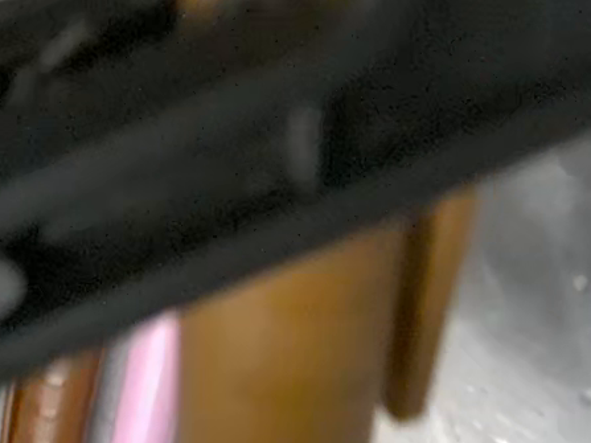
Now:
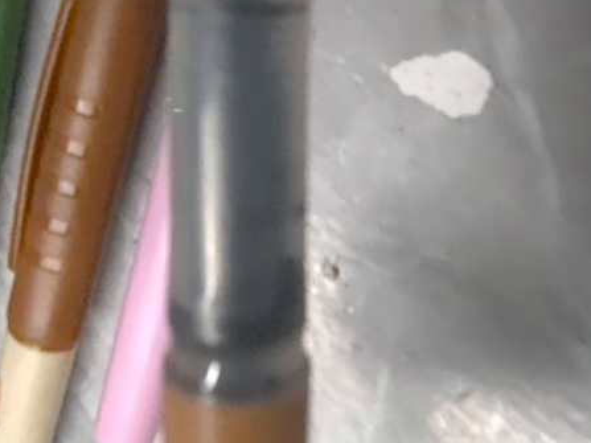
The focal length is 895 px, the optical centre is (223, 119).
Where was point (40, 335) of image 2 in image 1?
out of view
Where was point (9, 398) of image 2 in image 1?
out of view
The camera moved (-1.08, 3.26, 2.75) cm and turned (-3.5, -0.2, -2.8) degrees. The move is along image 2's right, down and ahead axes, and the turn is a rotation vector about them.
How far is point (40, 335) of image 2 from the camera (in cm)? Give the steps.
In image 1: out of view, so can't triangulate
Depth: about 14.0 cm
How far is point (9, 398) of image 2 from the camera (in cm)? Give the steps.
In image 1: out of view, so can't triangulate
Depth: about 14.5 cm
